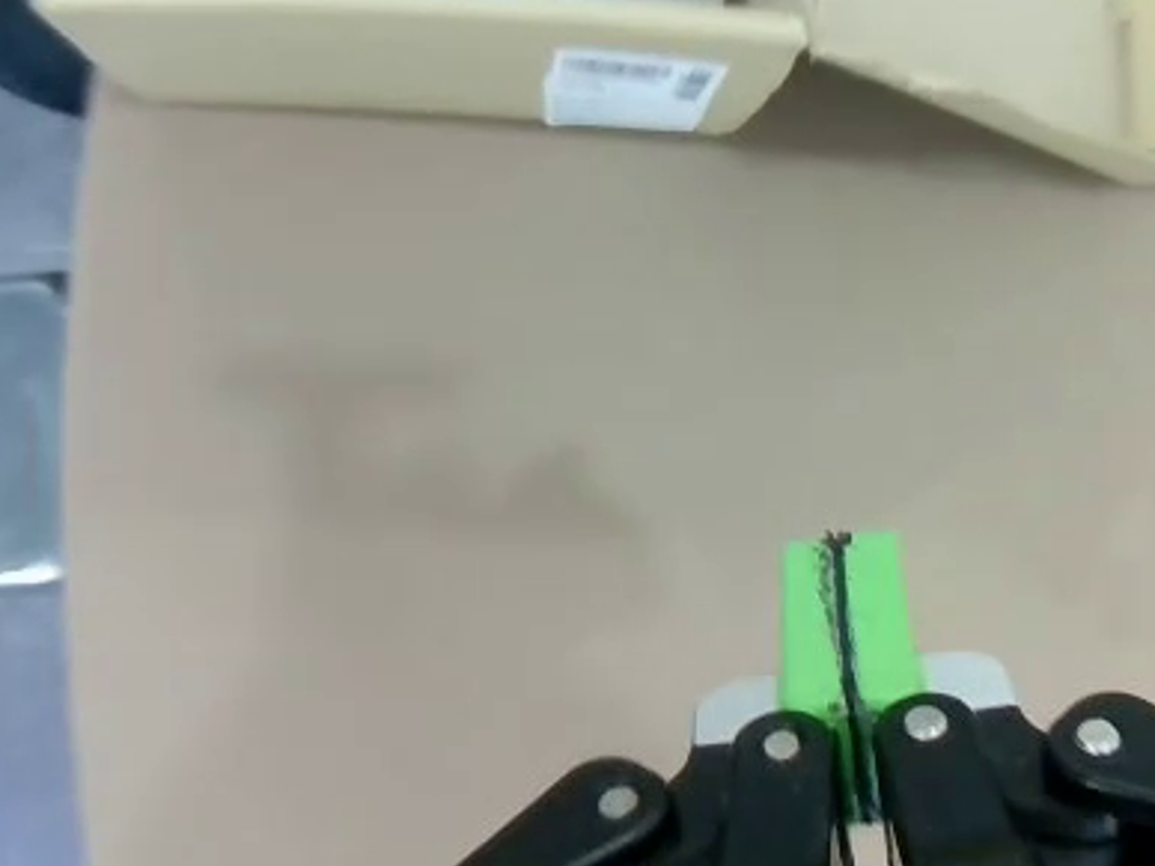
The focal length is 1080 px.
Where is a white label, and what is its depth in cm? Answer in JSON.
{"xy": [635, 84], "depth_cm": 31.5}
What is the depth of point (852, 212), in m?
0.403
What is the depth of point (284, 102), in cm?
35.9
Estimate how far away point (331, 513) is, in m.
0.364
